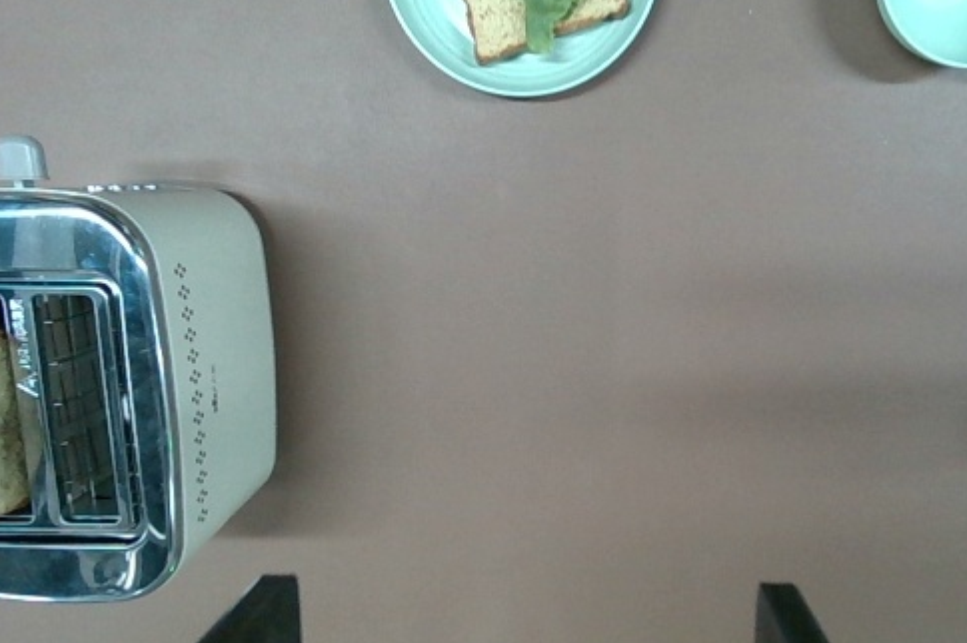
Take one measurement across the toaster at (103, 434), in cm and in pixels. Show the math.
Physical size ≈ 25.4 cm
Opposite edges: (103, 186), (103, 600)
Size in the image = 600 − 186 = 414 px
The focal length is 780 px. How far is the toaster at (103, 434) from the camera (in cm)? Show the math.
Distance from the camera = focal length × physical size / size in the image = 780 × 25.4 / 414 = 47.9 cm
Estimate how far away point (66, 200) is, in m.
0.430
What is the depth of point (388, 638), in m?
0.676
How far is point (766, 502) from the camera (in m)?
0.649
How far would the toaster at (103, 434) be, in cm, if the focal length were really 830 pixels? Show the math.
Distance from the camera = focal length × physical size / size in the image = 830 × 25.4 / 414 = 50.9 cm
